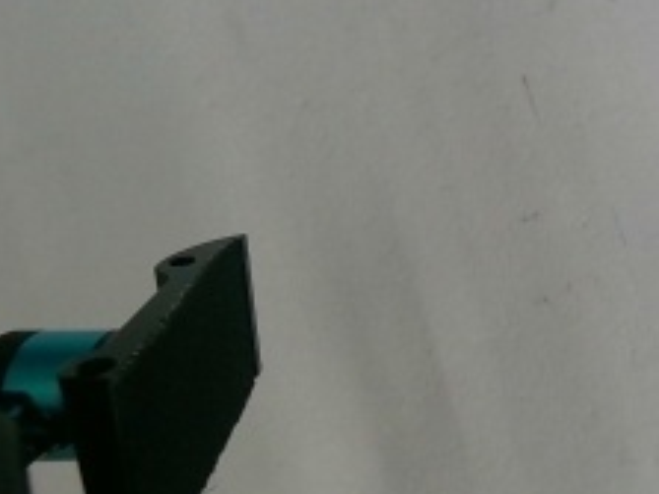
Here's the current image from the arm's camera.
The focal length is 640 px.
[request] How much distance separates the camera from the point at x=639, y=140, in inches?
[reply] The point at x=639, y=140 appears at a camera distance of 7.9 inches.
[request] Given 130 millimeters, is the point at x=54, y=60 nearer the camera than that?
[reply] no
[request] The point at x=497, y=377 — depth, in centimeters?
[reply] Relative to the camera, the point at x=497, y=377 sits at a depth of 20.2 centimeters.
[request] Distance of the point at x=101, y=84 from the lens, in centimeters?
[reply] The estimated depth of the point at x=101, y=84 from the camera is 20.3 centimeters.
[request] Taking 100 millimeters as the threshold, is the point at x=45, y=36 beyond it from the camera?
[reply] yes
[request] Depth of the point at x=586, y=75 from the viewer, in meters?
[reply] Relative to the camera, the point at x=586, y=75 sits at a depth of 0.201 meters.
